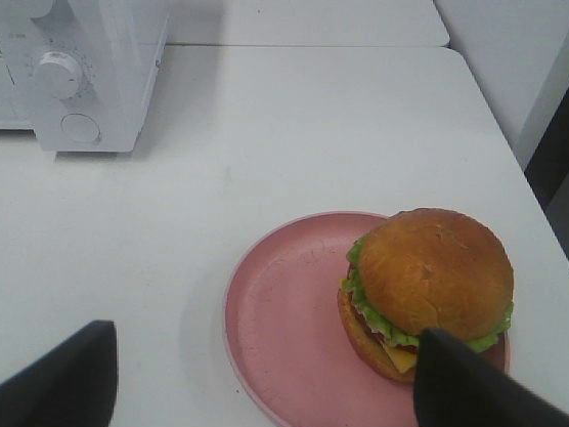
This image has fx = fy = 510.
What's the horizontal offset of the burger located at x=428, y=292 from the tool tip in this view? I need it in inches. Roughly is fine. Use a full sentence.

The lateral move that lines the hand up with the burger located at x=428, y=292 is 3 inches right.

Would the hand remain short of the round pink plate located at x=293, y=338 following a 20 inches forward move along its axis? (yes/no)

No.

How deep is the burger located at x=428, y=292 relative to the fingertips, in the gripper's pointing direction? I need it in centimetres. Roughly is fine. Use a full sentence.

Ignoring sideways offset, the burger located at x=428, y=292 is ahead of the fingertips along the tool axis by 16 centimetres.

